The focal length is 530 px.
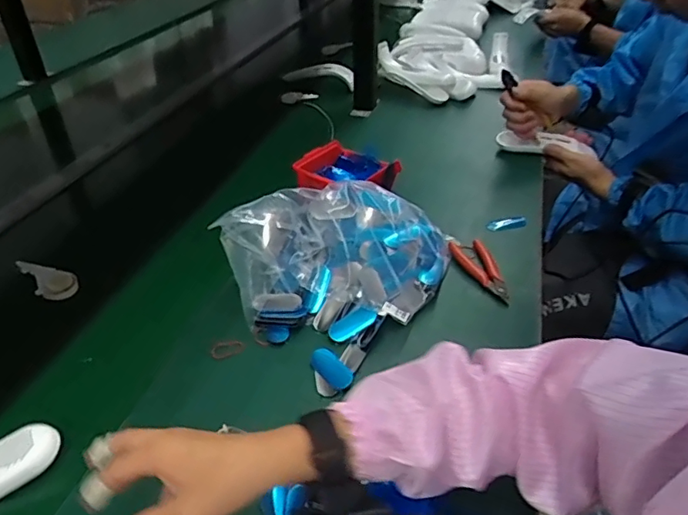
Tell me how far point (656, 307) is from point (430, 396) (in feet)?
2.115

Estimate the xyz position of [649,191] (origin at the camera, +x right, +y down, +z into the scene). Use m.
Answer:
(0.466, -0.101, 0.825)

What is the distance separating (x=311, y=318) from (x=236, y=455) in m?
0.277

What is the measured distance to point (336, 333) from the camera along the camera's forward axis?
0.612m

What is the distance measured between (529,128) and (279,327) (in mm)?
590

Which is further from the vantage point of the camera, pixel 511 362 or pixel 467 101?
pixel 467 101

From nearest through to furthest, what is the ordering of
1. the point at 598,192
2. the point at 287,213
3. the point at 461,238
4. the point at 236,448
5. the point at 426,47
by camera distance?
the point at 236,448 → the point at 287,213 → the point at 461,238 → the point at 598,192 → the point at 426,47

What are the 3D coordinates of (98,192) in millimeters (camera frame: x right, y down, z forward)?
(-780, -205, 1670)

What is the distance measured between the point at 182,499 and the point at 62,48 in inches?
75.76

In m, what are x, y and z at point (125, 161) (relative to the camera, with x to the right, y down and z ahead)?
(-0.680, -0.299, 1.638)

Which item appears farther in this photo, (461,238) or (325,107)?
(325,107)

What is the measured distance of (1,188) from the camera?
7.748 ft

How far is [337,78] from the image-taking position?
4.026 ft

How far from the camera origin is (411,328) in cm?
61.5

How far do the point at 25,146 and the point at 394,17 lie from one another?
160.5 cm

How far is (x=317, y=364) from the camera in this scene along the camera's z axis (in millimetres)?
572

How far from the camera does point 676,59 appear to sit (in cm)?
81.5

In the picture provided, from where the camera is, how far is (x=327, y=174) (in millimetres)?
842

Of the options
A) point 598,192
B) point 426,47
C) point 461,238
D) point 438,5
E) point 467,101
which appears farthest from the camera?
point 438,5

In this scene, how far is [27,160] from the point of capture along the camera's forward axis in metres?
2.283

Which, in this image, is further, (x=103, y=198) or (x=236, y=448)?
(x=103, y=198)

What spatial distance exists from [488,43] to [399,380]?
3.795ft

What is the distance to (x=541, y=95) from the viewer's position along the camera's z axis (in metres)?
0.909
